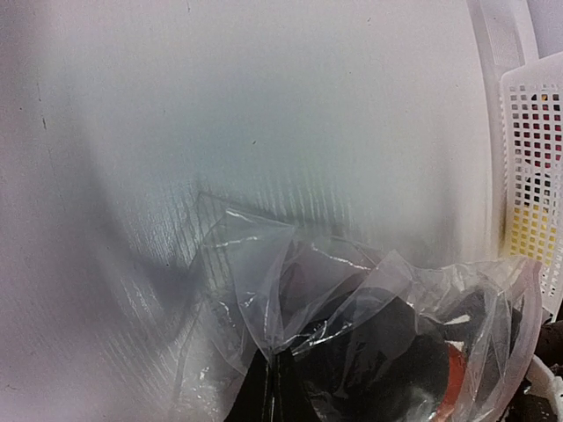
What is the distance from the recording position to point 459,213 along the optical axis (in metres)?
0.23

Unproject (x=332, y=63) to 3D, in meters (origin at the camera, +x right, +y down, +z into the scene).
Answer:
(0.029, -0.070, 0.136)

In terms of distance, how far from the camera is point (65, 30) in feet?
0.25

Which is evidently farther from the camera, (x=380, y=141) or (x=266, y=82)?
(x=380, y=141)

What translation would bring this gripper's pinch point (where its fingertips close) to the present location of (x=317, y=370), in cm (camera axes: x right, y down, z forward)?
(2.0, 1.9, 2.4)

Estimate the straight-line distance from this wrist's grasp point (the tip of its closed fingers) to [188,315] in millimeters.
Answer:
42

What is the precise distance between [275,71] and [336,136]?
44mm

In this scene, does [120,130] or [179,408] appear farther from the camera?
[179,408]

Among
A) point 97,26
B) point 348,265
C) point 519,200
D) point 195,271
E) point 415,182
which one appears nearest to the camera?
point 97,26

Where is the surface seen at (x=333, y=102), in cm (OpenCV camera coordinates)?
(3.0, -5.1, 13.9)

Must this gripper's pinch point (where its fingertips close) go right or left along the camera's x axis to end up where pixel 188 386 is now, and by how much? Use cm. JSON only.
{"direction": "left", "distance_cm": 3.9}

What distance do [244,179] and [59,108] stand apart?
76 millimetres

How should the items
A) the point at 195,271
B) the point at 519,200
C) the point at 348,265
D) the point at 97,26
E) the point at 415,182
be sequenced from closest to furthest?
the point at 97,26, the point at 195,271, the point at 348,265, the point at 415,182, the point at 519,200

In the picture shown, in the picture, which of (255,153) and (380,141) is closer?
(255,153)

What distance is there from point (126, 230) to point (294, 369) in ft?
0.24

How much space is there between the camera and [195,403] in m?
0.12

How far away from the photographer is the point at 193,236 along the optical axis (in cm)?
11.3

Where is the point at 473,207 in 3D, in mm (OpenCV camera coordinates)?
(196, 2, 248)

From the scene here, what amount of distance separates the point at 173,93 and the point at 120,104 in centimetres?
2.0

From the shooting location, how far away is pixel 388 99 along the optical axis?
160mm

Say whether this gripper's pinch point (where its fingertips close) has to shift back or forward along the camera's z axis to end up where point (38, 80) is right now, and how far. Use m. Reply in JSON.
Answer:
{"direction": "back", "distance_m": 0.019}

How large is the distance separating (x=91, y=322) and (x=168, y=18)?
0.12m

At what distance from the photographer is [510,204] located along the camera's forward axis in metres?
0.30

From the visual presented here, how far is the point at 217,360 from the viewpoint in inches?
4.93

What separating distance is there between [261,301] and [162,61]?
108mm

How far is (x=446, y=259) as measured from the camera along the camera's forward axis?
228 mm

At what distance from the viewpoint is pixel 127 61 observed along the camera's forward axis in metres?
0.09
